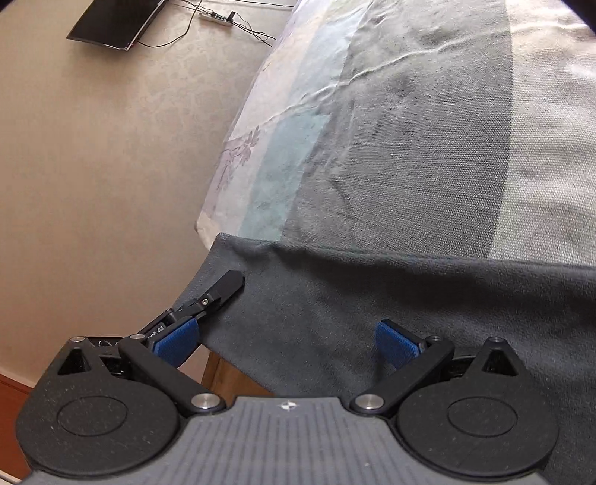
Looking through the camera, pixel (123,174) is about 4.0 ft away.
Between pixel (91,307) and pixel (190,141), the distance is 3.6 ft.
Relative to the camera, pixel (110,90) sits at a depth of 3.4 ft.
